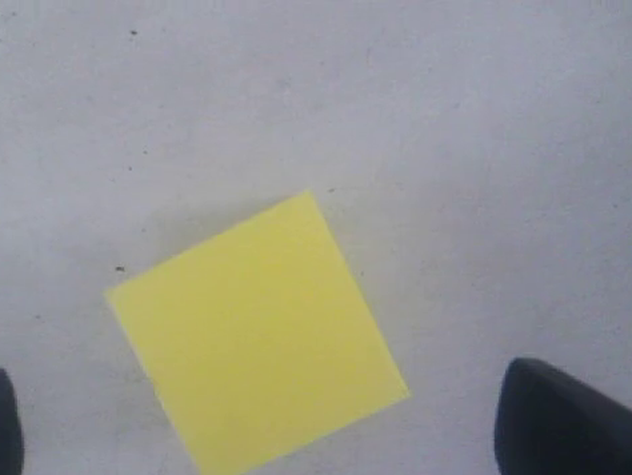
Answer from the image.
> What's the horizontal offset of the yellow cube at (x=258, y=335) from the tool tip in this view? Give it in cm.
Right by 0.3 cm
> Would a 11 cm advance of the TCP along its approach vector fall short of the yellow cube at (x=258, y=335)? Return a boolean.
False
